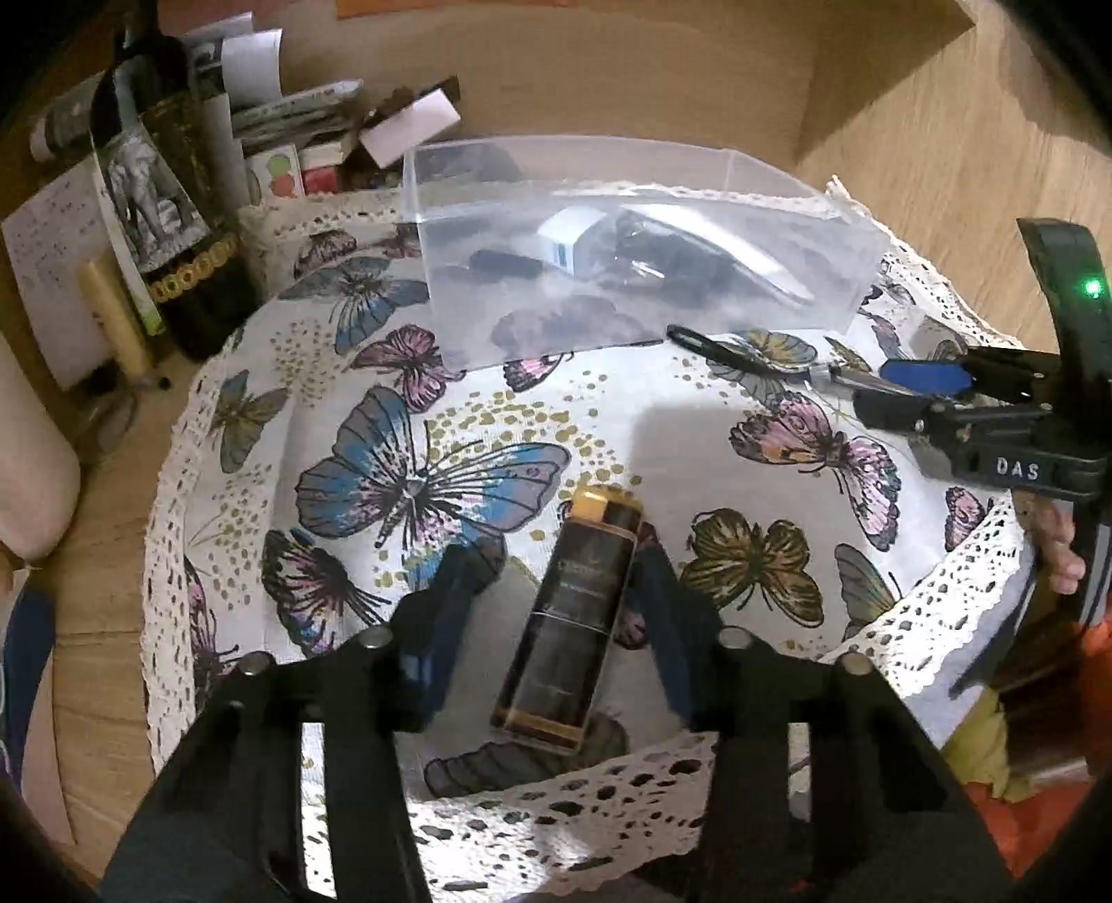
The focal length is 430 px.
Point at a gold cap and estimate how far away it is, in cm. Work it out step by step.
Location: (589, 503)
Opposite edges: (573, 498), (641, 513)
Span in pixels = √((641 - 573)² + (513 - 498)²) = 70 px
Actual span ≈ 2.2 cm
Depth = focal length × actual span / span in pixels = 430 × 2.2 / 70 = 13.5 cm
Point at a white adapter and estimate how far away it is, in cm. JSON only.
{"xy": [567, 240], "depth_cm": 14.3}
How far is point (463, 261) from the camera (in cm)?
13.8
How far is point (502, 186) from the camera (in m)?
0.27
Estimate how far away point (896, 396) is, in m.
0.15
